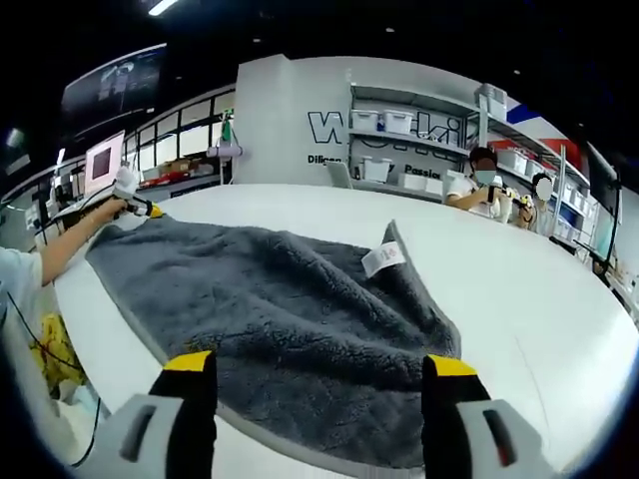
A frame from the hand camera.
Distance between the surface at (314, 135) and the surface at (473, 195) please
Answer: About 2.21 meters.
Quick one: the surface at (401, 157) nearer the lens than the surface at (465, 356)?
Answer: No.
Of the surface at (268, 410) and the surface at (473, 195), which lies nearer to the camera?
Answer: The surface at (268, 410).
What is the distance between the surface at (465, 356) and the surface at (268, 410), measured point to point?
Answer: About 0.18 meters.
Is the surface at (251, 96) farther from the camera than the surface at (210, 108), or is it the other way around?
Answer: The surface at (210, 108).
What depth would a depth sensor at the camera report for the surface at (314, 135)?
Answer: About 2.42 meters.
